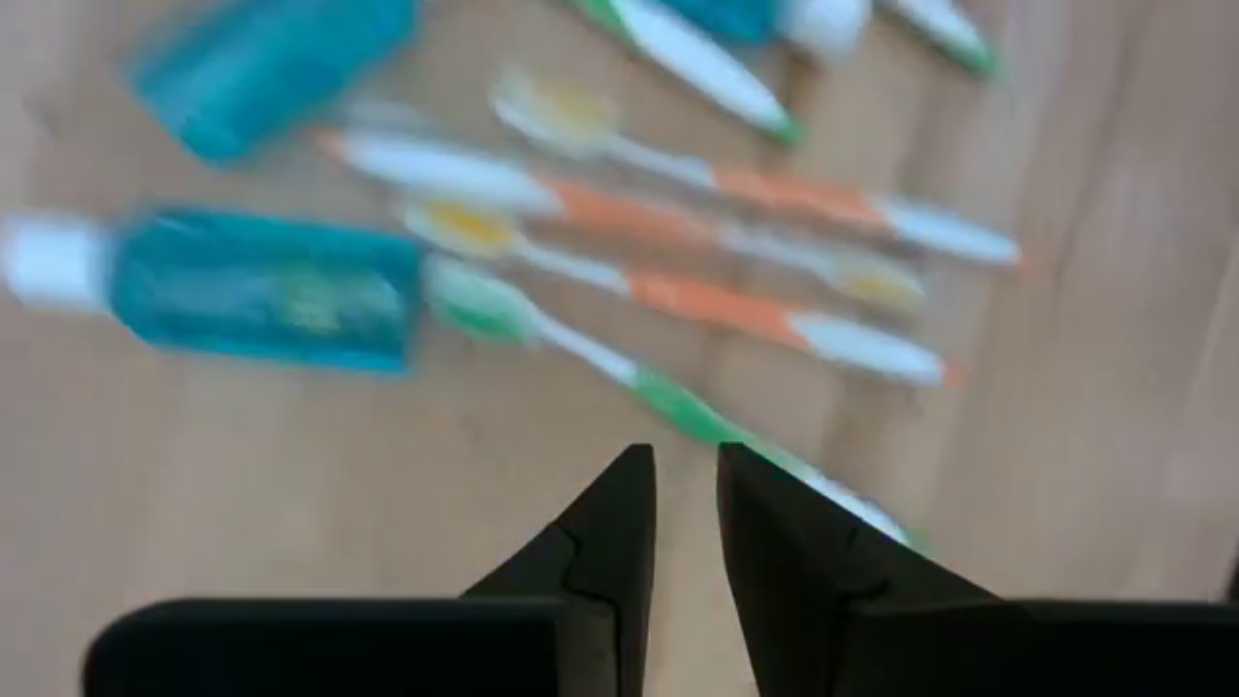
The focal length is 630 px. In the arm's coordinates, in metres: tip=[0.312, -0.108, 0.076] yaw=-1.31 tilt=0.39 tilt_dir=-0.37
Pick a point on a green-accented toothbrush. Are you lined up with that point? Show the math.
Green-accented toothbrush: pixel (666, 403)
Spot straight below the gripper: (593, 408)
Offset right in the picture ≈ 0.023 m
Offset up in the picture ≈ 0.001 m
Picture right, in the arm's axes = (cos(yaw), sin(yaw)) = (cos(-1.31), sin(-1.31)) = (0.258, -0.966)
Picture up, in the arm's axes = (-sin(yaw), cos(yaw)) = (0.966, 0.258)
Move = offset right × picture right + offset up × picture up = 0.023 × (0.258, -0.966) + 0.001 × (0.966, 0.258) = (0.007, -0.022) m
New position = tip + move = (0.312, -0.108) + (0.007, -0.022) = (0.319, -0.130) m
Distance to move = √(0.007² + (-0.022)²) = 0.023 m
Lined up (within 0.02 m)? 0.023 ≥ 0.02, so no
